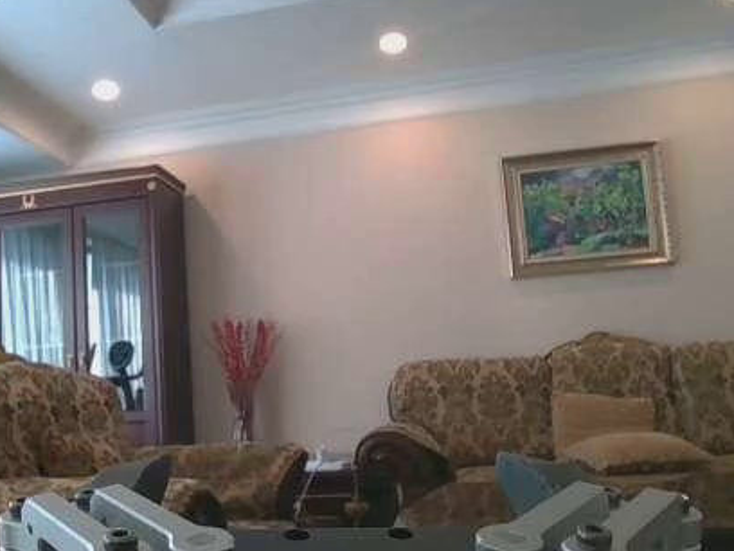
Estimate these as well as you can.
> For this image, determine the depth of the spot at pixel x=483, y=180.
The camera is 3.87 m from the spot at pixel x=483, y=180.
> For this image, determine the depth of the spot at pixel x=105, y=395.
The camera is 2.38 m from the spot at pixel x=105, y=395.
> For this image, determine the depth of the spot at pixel x=303, y=427.
The camera is 3.75 m from the spot at pixel x=303, y=427.
> For this image, determine the depth of the spot at pixel x=162, y=81.
The camera is 3.69 m from the spot at pixel x=162, y=81.
> For this image, determine the depth of the spot at pixel x=603, y=238.
The camera is 3.74 m from the spot at pixel x=603, y=238.
> For this image, determine the depth of the spot at pixel x=114, y=24.
The camera is 3.08 m from the spot at pixel x=114, y=24.
> Say the depth of the spot at pixel x=385, y=193.
Its depth is about 3.92 m.
> Now find how far the spot at pixel x=303, y=427 is from the spot at pixel x=105, y=395.
That's roughly 1.54 m.
